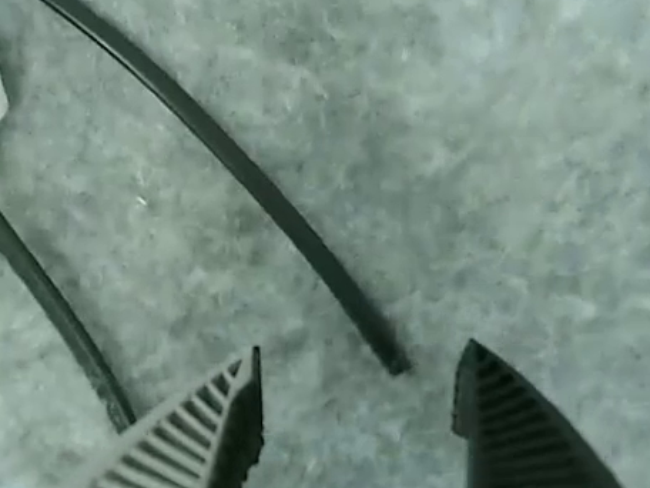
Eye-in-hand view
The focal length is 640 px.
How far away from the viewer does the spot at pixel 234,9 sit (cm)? 14.8 centimeters
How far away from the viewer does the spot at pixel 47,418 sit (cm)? 14.1 centimeters
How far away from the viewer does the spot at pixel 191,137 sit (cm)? 14.6 centimeters
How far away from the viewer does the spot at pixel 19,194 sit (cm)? 14.4 centimeters
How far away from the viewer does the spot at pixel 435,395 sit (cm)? 14.4 centimeters
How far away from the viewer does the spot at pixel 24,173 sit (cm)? 14.4 centimeters
